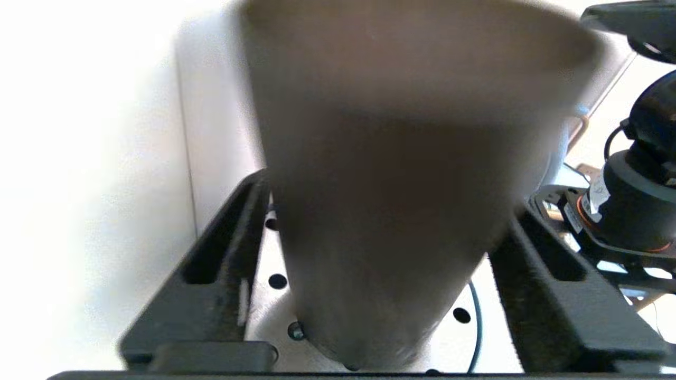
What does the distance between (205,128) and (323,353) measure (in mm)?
95

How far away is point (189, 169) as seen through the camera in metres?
0.115

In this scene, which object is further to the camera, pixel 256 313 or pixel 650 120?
pixel 650 120

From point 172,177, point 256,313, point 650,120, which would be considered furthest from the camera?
point 650,120

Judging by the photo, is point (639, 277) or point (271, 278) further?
point (639, 277)

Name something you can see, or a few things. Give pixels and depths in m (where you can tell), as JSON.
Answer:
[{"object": "tray", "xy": [465, 337], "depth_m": 0.151}, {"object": "cup", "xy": [401, 184]}]

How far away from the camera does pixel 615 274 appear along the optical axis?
322 millimetres

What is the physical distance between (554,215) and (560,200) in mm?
20

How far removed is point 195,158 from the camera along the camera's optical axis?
11.6 centimetres

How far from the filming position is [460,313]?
6.33 inches

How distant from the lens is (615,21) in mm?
253

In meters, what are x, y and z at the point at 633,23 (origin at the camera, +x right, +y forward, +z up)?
(0.215, 0.250, 0.122)

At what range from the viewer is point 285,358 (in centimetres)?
13.3

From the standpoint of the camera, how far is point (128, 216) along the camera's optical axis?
10.6 cm

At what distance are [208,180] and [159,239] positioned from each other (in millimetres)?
27

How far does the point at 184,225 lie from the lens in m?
0.127

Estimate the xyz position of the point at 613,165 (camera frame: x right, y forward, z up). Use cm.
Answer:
(26.1, 32.3, 2.3)

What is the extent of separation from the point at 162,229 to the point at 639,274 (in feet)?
1.328
